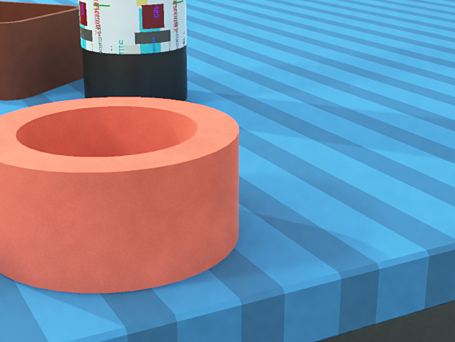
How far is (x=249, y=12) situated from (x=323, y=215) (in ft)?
2.22

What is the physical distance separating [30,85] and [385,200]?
30.8cm

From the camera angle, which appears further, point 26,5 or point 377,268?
point 26,5

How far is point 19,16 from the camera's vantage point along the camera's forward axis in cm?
66.5

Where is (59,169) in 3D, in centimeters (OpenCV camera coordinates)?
(-6.0, 0.0, 28.0)

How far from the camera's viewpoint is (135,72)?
1.763 feet

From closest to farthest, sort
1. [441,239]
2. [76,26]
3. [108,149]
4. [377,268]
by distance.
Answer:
1. [377,268]
2. [441,239]
3. [108,149]
4. [76,26]

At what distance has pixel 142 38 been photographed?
0.53 meters

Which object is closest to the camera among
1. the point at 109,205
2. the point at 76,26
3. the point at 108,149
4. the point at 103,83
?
the point at 109,205

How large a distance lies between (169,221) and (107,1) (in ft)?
0.89

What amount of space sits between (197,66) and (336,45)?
0.17m

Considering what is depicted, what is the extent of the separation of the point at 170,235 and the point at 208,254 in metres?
0.02

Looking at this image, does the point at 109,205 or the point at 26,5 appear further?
the point at 26,5

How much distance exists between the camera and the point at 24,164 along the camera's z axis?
28.6 cm

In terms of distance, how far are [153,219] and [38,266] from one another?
0.05m

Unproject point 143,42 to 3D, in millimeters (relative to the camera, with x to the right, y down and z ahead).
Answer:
(-57, -87, 532)

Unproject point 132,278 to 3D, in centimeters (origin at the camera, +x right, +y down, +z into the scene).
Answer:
(-3.6, 4.0, 29.4)

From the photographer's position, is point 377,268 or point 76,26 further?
point 76,26

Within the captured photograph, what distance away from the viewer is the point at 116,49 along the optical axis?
1.747ft

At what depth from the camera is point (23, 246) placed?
295mm

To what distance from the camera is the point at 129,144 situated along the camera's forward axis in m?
0.37

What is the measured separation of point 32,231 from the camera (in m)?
0.29

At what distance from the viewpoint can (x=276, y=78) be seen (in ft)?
2.11
